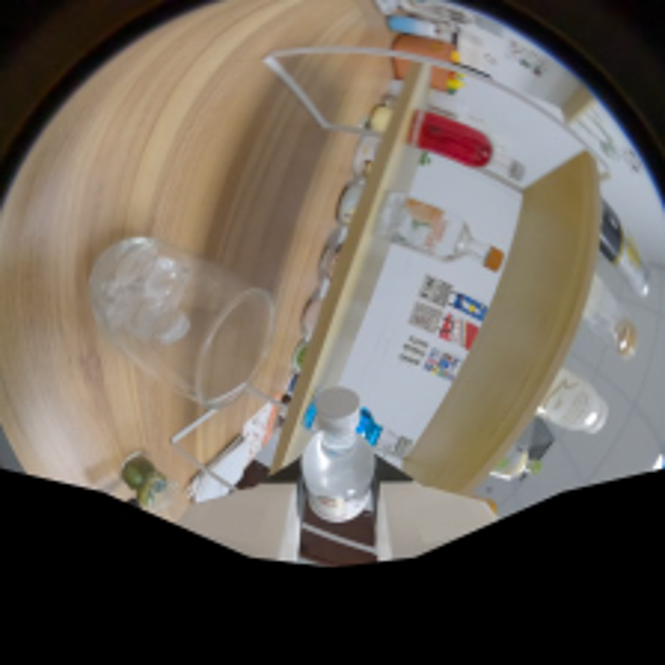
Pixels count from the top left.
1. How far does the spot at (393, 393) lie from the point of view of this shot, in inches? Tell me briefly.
Measured from the camera, the spot at (393, 393) is 84.4 inches away.
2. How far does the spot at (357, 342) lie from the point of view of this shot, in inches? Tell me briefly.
Measured from the camera, the spot at (357, 342) is 83.5 inches away.
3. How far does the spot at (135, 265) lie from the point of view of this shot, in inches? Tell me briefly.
Measured from the camera, the spot at (135, 265) is 3.9 inches away.
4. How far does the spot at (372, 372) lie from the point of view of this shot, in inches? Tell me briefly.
Measured from the camera, the spot at (372, 372) is 84.6 inches away.
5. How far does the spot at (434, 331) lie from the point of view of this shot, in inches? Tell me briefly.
Measured from the camera, the spot at (434, 331) is 75.5 inches away.
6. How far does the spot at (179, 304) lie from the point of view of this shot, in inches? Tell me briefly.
Measured from the camera, the spot at (179, 304) is 3.6 inches away.
